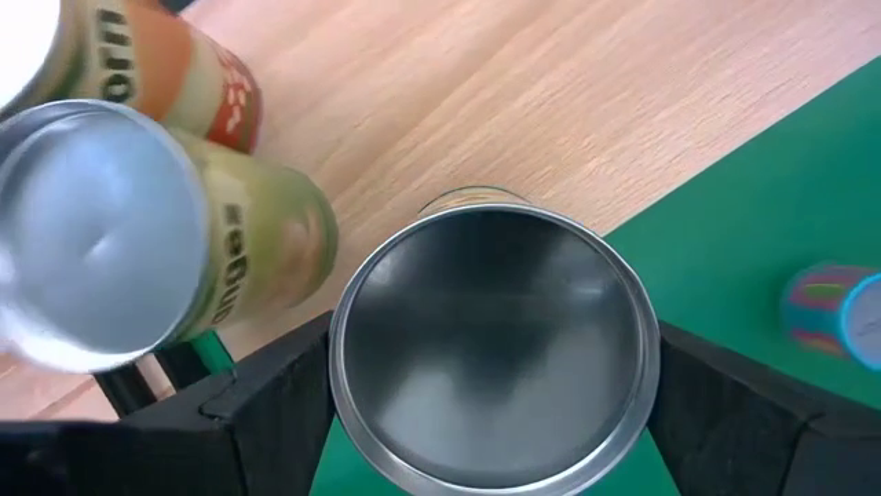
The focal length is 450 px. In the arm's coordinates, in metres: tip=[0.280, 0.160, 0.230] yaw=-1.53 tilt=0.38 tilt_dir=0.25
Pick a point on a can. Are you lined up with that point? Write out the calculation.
Can: at (170, 234)
Going straight down, the gripper lands at: (485, 329)
Offset right in the image ≈ -0.075 m
Offset up in the image ≈ 0.023 m
Image right, in the arm's axes = (cos(yaw), sin(yaw)) = (cos(-1.53), sin(-1.53)) = (0.041, -0.999)
Image up, in the arm's axes = (-sin(yaw), cos(yaw)) = (0.999, 0.041)
Move = offset right × image right + offset up × image up = -0.075 × (0.041, -0.999) + 0.023 × (0.999, 0.041) = (0.020, 0.076) m
New position = tip + move = (0.280, 0.160) + (0.020, 0.076) = (0.300, 0.236) m
Length of the move = √(0.020² + 0.076²) = 0.079 m
Lined up (within 0.02 m)? 0.079 ≥ 0.02, so no
